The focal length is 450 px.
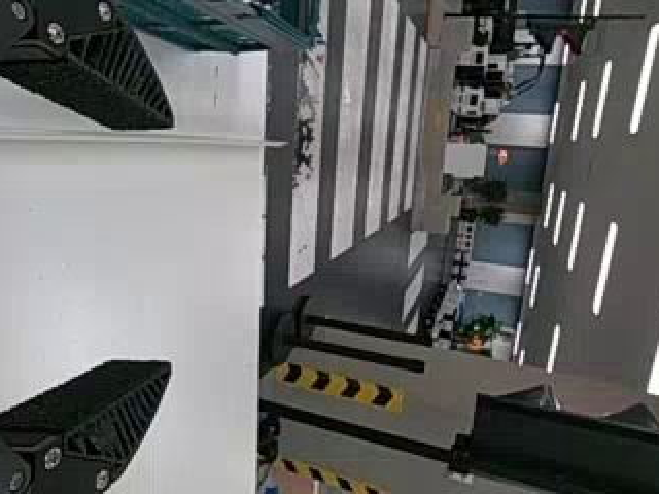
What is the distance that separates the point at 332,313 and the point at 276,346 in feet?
3.575

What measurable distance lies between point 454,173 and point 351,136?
5.732 meters

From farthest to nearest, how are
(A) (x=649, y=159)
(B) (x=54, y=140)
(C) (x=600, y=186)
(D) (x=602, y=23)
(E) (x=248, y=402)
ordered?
(D) (x=602, y=23) → (C) (x=600, y=186) → (A) (x=649, y=159) → (E) (x=248, y=402) → (B) (x=54, y=140)

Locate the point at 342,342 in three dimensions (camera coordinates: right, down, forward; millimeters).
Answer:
(101, 721, 3365)

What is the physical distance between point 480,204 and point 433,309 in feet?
19.020

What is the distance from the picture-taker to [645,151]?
5.060 metres

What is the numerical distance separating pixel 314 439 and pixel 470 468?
1358mm

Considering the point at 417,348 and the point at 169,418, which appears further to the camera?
the point at 417,348

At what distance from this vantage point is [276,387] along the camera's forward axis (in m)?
2.833

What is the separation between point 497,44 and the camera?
901.3 cm

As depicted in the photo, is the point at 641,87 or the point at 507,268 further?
the point at 507,268

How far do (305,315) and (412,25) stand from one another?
3710mm

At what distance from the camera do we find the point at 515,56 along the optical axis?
388.34 inches

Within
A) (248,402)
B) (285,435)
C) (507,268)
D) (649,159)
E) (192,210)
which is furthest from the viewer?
(507,268)

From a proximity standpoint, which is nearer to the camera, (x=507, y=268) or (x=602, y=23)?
(x=602, y=23)

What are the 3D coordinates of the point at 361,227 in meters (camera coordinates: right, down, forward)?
(0.299, -0.183, 4.192)

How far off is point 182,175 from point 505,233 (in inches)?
626.32

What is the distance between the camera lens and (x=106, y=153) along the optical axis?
448 millimetres

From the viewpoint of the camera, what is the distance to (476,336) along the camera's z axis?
1178.7cm

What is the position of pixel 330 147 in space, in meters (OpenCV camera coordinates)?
(0.007, -0.702, 3.137)

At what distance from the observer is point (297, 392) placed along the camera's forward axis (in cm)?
280.7

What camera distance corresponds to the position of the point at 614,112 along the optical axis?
22.129 feet

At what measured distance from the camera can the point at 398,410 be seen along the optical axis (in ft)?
8.422
